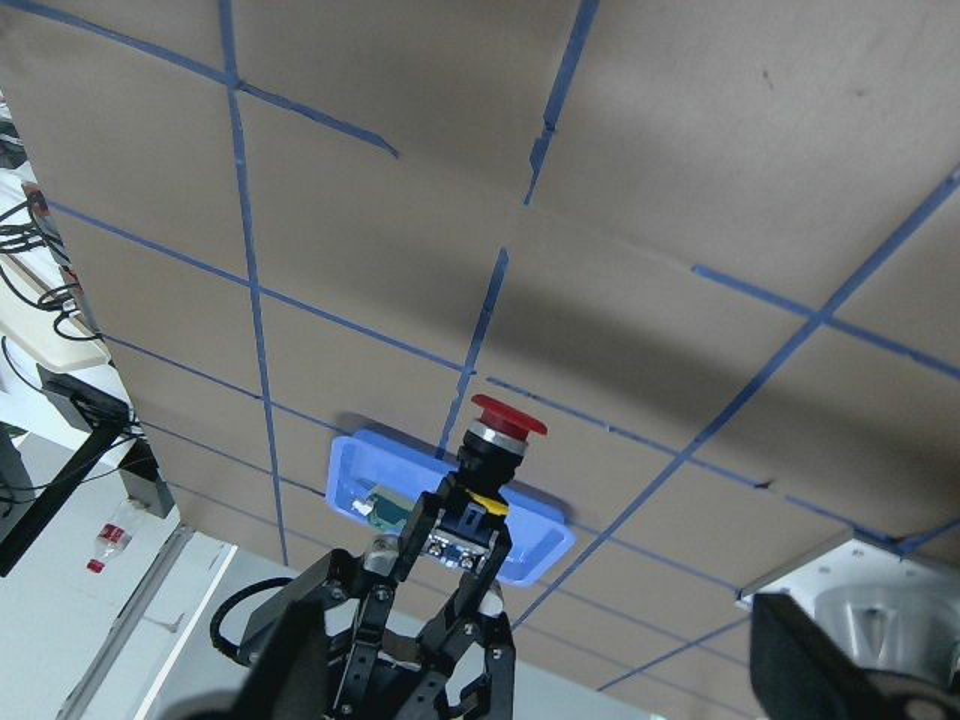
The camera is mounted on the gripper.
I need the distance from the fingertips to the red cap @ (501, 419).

It's 7.5 inches.

